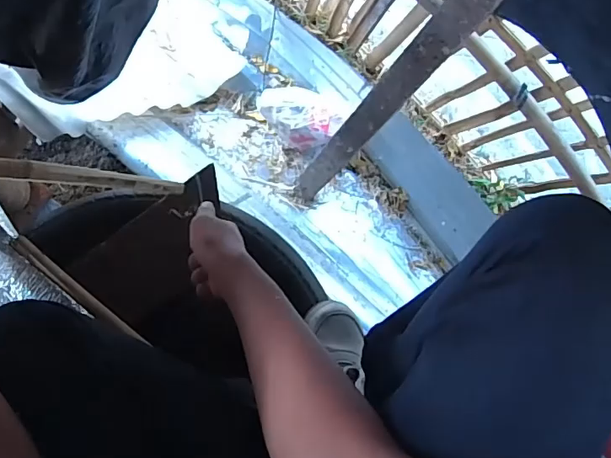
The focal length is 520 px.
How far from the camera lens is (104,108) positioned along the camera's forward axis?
916 millimetres

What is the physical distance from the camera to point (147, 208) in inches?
25.59

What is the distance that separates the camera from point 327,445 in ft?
1.18

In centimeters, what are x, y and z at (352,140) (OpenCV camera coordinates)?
(8.8, -15.4, 91.2)

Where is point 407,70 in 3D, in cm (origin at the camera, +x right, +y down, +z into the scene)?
(16.3, -23.0, 74.1)

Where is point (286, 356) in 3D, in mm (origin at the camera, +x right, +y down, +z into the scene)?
(-13, 104, 419)

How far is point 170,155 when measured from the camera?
1.01m

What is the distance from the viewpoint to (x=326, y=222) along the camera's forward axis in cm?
113.5

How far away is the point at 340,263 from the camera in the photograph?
3.609 ft

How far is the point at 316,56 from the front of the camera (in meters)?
1.17

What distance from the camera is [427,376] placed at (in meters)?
0.35

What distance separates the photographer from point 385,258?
1194 mm
